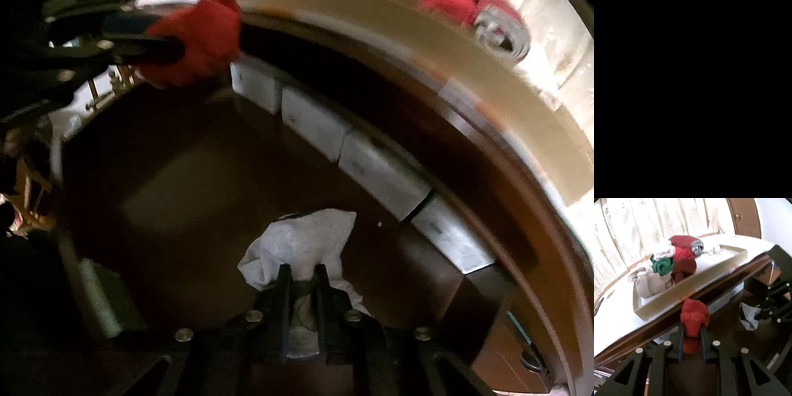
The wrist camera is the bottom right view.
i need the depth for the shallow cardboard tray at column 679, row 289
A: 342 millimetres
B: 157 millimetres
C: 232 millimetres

B

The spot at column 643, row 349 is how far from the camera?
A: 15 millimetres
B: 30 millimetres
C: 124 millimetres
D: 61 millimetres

D

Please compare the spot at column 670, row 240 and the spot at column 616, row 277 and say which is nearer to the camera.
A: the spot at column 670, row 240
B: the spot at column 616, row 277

A

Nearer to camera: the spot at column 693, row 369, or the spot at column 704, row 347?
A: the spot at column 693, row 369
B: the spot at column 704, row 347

B

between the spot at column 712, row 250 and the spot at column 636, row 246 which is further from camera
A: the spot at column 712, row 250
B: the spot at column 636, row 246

B

